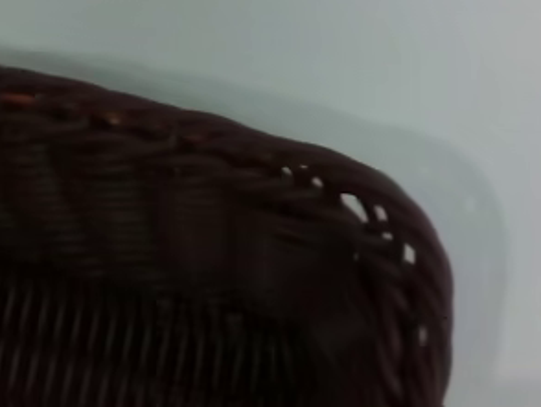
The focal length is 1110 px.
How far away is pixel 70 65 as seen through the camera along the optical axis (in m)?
0.38

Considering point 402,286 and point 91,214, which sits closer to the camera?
point 402,286

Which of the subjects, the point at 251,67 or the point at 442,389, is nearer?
the point at 442,389

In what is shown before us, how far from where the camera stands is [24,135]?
277 mm

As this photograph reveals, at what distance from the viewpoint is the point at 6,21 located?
388 mm

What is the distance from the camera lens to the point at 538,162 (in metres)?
0.36

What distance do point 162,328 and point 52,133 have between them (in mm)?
98

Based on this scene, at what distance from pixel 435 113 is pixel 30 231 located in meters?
0.14

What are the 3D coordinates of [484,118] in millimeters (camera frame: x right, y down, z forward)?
(68, -27, 365)

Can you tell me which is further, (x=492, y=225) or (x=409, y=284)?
(x=492, y=225)

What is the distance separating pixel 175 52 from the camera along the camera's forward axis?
38.0 centimetres

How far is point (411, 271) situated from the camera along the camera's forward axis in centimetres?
24.7

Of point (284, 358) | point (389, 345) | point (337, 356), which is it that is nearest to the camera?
point (389, 345)

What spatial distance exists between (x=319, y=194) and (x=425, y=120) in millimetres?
119

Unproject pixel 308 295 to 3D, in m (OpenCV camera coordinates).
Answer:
(0.010, 0.025, 0.301)

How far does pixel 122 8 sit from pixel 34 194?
103 mm

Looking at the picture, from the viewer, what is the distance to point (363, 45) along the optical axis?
1.231 feet

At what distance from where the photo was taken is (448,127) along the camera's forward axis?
1.199 ft

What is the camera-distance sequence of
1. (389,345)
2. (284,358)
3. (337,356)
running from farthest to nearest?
(284,358) > (337,356) > (389,345)

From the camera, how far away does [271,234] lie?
0.28 meters

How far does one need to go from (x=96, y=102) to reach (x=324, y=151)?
57 mm

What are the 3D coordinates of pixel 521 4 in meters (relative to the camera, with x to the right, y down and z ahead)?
(0.082, -0.066, 0.374)

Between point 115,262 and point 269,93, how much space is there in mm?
82
